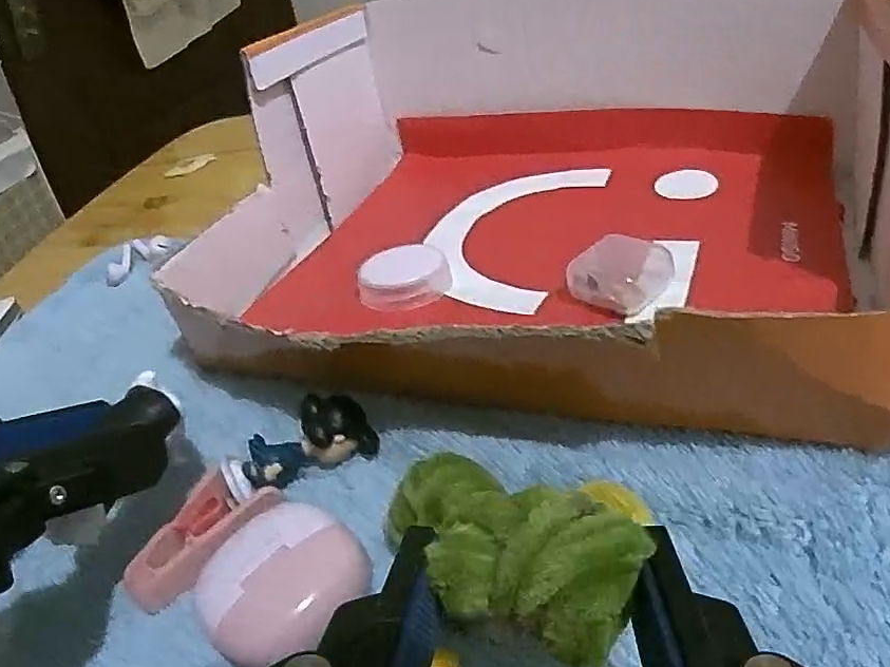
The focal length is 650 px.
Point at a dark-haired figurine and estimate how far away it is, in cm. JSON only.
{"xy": [339, 433], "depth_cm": 20.6}
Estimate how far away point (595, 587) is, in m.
0.10
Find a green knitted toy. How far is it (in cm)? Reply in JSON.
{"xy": [545, 561], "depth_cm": 10.2}
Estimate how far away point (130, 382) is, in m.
0.27
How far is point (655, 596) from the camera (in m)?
0.10
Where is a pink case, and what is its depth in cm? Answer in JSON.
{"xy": [164, 571], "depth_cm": 17.7}
